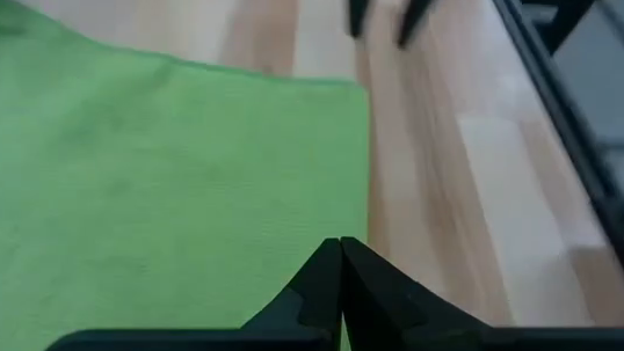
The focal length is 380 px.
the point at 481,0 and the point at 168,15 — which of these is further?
the point at 481,0

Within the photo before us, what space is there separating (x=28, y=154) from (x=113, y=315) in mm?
85

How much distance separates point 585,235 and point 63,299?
0.205 metres

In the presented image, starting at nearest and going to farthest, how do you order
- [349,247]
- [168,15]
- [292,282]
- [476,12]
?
1. [292,282]
2. [349,247]
3. [168,15]
4. [476,12]

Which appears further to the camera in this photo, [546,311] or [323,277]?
[546,311]

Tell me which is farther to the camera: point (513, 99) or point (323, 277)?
point (513, 99)

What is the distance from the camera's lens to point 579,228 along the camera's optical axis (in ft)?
0.538

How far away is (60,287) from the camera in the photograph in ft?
0.404

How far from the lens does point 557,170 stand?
0.602 ft

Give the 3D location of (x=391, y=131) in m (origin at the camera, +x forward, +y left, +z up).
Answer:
(0.187, -0.039, 0.022)

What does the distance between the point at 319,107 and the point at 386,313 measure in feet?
0.466

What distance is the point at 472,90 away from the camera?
0.705 ft

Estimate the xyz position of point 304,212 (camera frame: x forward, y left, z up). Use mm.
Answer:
(153, 3, -15)

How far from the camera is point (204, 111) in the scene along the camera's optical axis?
181mm

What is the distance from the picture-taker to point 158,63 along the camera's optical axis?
20.0cm

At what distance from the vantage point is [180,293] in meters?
0.127

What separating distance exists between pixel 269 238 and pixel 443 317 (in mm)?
92

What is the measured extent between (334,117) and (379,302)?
0.133 metres

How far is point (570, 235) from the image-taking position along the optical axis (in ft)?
0.529

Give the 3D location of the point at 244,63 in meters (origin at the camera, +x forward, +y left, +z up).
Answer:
(0.207, 0.037, 0.062)

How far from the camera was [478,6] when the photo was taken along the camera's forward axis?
0.910ft

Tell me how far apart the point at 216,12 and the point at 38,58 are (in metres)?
0.101

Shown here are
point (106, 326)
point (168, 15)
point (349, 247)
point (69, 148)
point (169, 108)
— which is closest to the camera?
point (349, 247)
